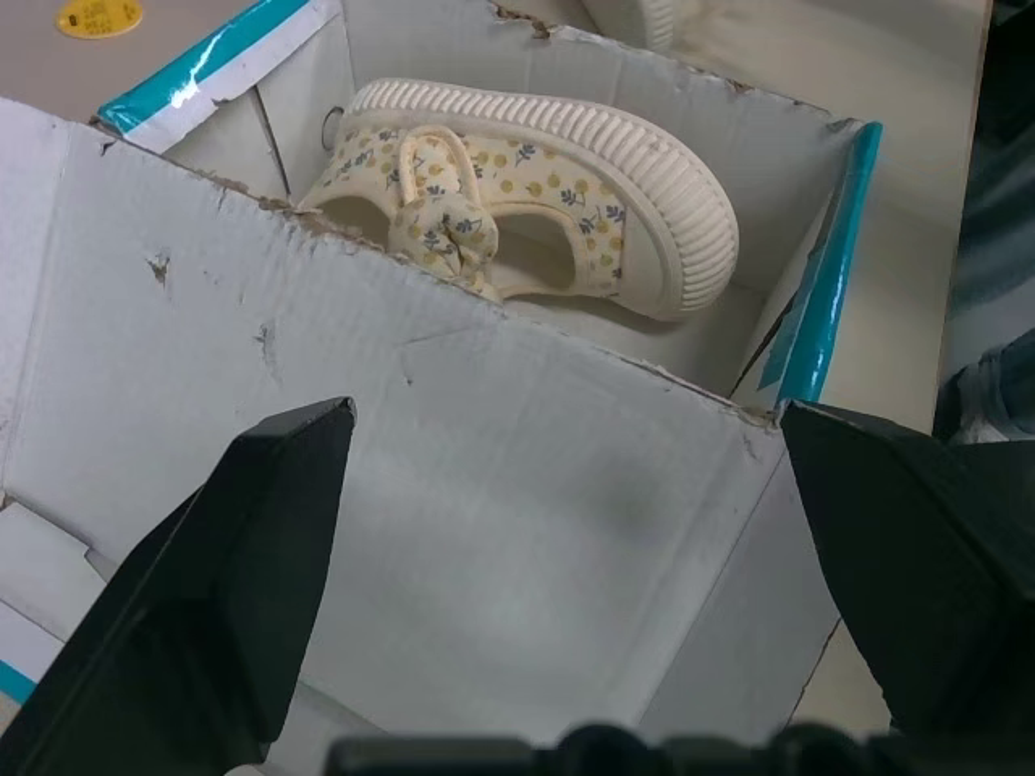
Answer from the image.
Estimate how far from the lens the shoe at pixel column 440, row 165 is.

22.0 centimetres

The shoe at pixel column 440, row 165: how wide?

7.4 centimetres

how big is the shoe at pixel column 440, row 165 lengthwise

15.8 centimetres

